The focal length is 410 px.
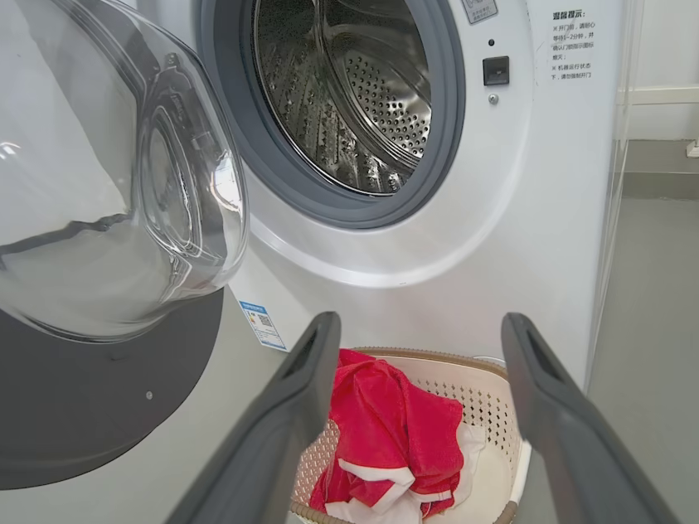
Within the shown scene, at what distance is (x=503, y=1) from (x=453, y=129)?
0.118 m

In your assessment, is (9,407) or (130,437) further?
(130,437)

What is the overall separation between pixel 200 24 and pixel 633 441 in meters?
0.797

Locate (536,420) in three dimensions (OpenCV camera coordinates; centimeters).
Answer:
(3.9, 3.3, 7.8)

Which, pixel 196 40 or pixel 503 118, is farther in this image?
pixel 196 40

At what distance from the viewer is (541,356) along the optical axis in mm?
87

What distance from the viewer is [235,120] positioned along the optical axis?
0.596 meters

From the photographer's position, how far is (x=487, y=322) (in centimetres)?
50.3

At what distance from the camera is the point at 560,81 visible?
1.066ft

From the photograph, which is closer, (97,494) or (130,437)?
(130,437)

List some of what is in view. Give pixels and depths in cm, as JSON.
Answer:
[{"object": "basket", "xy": [492, 411], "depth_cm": 53.5}, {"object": "washing machine door", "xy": [42, 404], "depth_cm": 32.9}]

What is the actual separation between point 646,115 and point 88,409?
4.843ft

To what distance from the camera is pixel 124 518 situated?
0.648m

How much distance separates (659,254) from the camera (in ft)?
2.784

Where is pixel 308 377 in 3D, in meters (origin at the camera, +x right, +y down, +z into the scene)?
(-0.009, 0.025, 0.087)

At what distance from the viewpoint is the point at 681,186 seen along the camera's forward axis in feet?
3.257

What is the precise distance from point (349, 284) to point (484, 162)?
0.276m

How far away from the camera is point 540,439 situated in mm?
76
